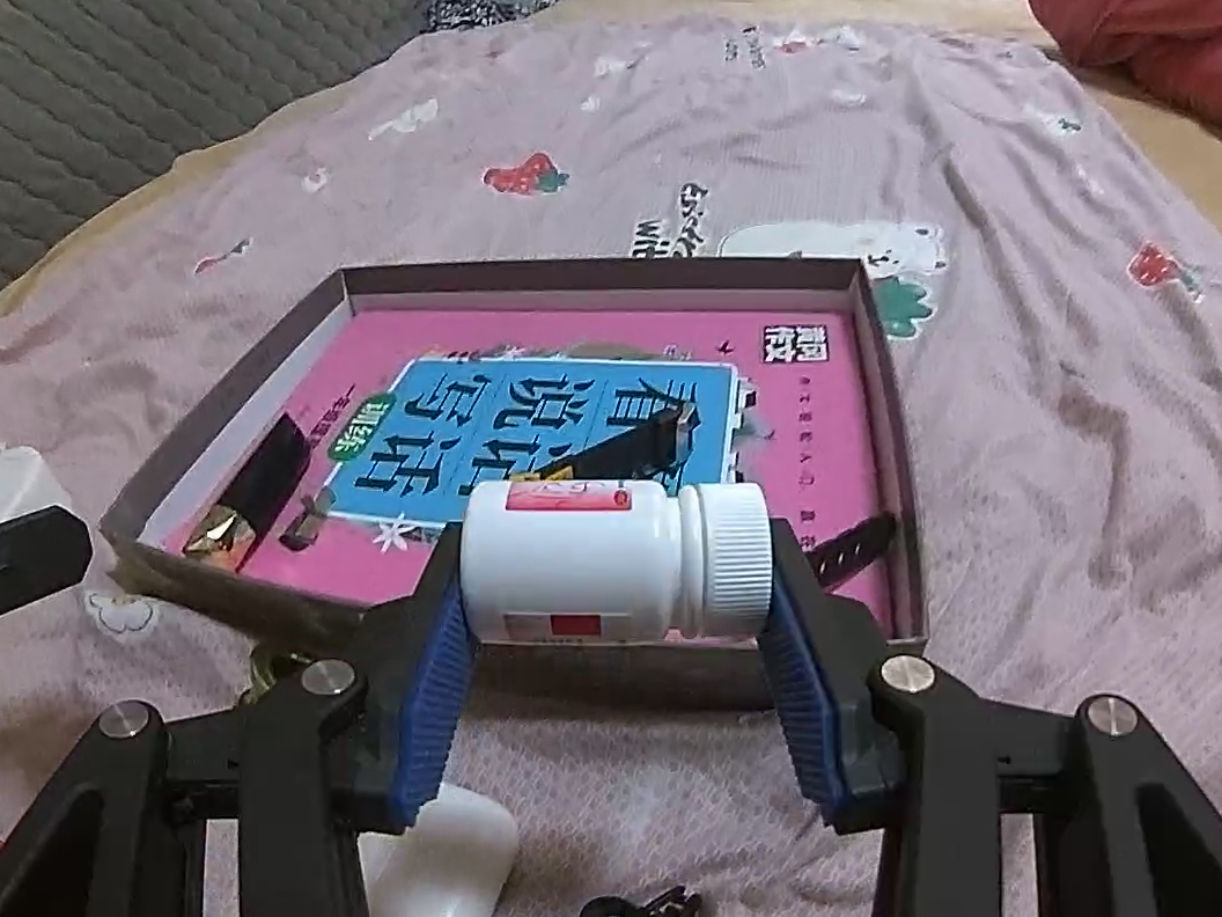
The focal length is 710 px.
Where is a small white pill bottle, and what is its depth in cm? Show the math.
Location: (559, 562)
Endpoints: (461, 562), (771, 562)
Size in the image = 771 − 461 = 310 px
Actual size ≈ 4.6 cm
Distance from the camera = focal length × actual size / size in the image = 710 × 4.6 / 310 = 10.5 cm
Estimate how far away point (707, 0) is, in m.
1.323
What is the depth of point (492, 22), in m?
1.324
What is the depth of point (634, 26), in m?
1.001
